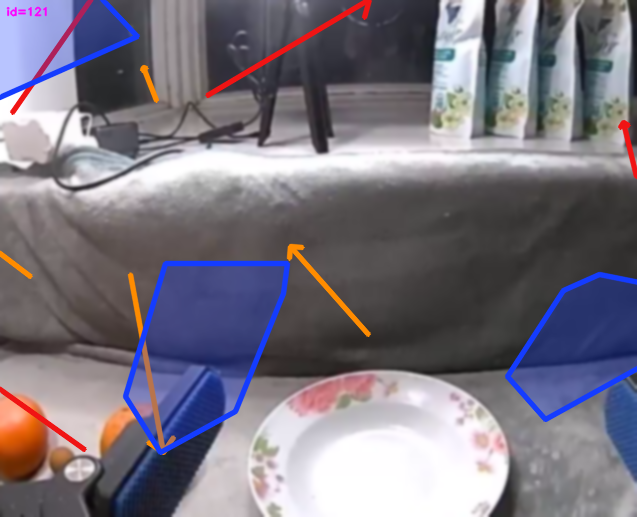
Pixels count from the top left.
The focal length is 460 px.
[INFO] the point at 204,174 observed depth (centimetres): 38
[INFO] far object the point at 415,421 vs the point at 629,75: point at 629,75
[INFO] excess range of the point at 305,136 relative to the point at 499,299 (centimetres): 14
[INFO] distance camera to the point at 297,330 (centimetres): 40
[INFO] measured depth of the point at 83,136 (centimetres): 44
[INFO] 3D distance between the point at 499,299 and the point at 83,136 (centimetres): 45
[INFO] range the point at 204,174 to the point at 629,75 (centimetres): 46
